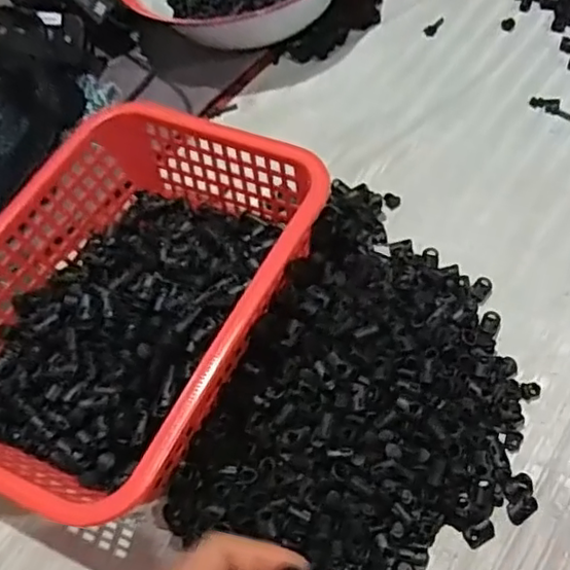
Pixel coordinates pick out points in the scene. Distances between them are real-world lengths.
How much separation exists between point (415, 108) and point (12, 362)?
417 millimetres

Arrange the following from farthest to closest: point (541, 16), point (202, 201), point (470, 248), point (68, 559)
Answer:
point (541, 16) > point (202, 201) > point (470, 248) > point (68, 559)

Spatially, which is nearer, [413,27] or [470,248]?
[470,248]

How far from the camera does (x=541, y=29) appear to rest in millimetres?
657

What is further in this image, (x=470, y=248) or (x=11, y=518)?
(x=470, y=248)

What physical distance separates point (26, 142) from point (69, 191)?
0.358 feet

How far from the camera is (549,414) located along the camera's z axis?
420mm

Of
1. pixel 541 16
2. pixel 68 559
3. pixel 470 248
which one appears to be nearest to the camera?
pixel 68 559

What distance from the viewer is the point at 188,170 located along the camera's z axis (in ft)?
1.886

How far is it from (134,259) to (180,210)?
0.066m

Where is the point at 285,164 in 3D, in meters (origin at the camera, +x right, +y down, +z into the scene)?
(0.004, -0.088, 0.504)

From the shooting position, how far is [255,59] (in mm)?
697

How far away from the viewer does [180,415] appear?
390 mm

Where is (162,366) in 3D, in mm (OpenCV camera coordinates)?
(-85, 61, 469)

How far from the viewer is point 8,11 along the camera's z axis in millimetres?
740

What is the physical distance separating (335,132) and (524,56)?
0.212m

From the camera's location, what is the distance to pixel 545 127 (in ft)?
1.913

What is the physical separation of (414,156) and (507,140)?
89 millimetres

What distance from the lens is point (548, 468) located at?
393 millimetres

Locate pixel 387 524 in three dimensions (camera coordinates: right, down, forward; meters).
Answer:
(0.065, 0.154, 0.381)

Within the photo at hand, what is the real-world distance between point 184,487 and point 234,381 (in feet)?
0.268

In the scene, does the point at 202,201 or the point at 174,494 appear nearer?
the point at 174,494

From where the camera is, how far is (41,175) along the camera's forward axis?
1.737ft
